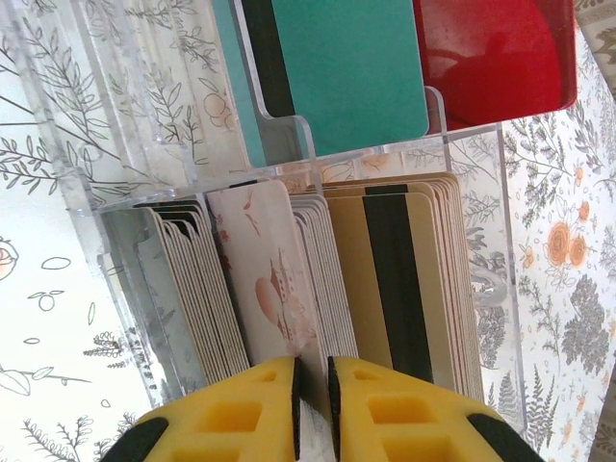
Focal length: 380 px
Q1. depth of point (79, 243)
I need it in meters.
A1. The camera is 0.134 meters from point (79, 243).

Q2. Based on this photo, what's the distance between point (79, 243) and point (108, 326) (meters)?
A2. Looks like 0.033 meters.

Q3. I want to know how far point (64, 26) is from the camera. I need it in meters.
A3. Roughly 0.126 meters from the viewpoint.

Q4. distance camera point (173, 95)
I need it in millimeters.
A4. It's about 148 millimeters away.

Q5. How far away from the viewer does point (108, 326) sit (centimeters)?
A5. Maybe 14.1 centimeters.

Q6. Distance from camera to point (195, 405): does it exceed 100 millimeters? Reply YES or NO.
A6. NO

